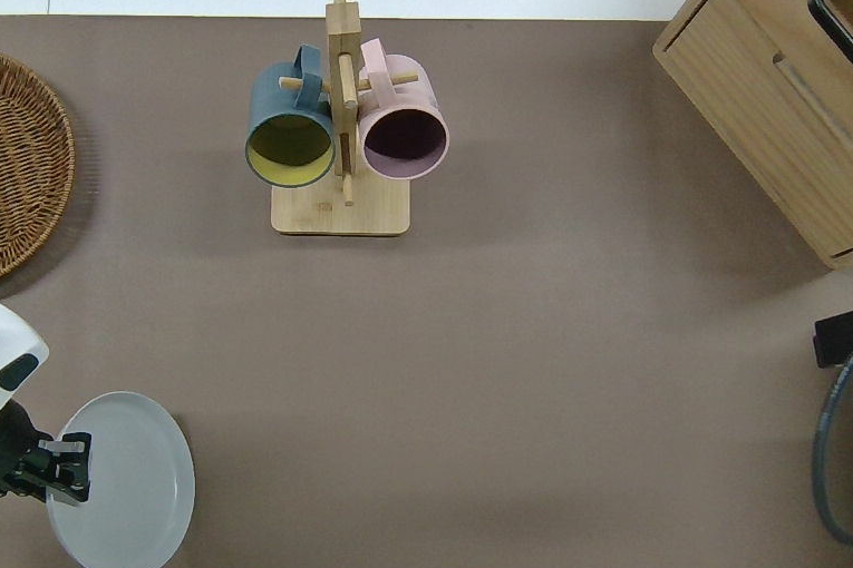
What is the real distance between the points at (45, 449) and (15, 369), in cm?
9.8
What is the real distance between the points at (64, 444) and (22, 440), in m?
0.039
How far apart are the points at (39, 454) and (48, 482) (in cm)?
4.4
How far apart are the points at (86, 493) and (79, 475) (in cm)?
6.2
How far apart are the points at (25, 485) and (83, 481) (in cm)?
5.7
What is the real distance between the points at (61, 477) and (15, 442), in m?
0.088
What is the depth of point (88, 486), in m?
0.717
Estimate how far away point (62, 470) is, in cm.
68.5
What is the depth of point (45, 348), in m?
0.576
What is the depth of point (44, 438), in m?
0.635
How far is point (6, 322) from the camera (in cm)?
57.9
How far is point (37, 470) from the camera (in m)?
0.646
